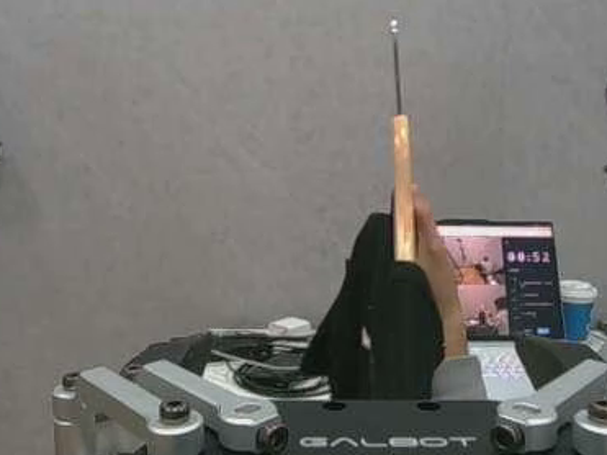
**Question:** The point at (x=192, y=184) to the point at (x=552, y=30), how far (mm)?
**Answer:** Around 863 millimeters.

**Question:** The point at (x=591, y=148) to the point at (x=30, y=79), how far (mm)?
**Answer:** Around 1241 millimeters.

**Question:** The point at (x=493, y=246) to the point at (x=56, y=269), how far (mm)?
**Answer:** Around 933 millimeters.

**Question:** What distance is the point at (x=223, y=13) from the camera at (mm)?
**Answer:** Around 1368 millimeters.

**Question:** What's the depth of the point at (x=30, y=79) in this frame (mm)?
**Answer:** Around 1384 millimeters.

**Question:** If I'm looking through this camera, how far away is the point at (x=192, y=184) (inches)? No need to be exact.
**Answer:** Around 56 inches.

